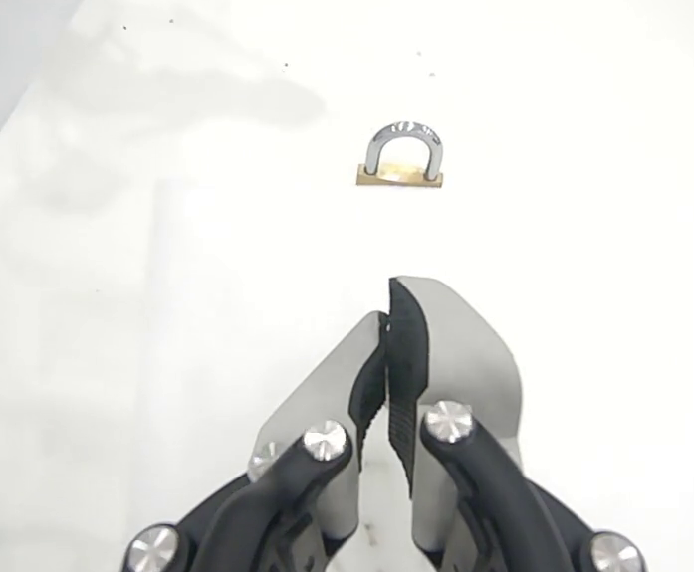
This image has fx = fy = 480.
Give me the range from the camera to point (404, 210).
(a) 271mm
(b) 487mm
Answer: (a)
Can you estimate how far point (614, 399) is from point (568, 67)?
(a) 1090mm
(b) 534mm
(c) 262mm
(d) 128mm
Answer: (c)
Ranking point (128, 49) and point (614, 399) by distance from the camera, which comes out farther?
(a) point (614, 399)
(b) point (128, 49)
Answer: (b)
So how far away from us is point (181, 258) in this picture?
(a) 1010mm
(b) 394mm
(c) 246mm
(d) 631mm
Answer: (c)
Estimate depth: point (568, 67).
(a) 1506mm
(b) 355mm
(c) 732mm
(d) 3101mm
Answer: (b)
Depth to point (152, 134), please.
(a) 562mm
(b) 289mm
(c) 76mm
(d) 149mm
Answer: (b)
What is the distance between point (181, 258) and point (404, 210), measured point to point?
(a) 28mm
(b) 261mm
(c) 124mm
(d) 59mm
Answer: (c)
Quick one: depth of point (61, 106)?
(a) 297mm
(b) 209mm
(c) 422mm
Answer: (a)
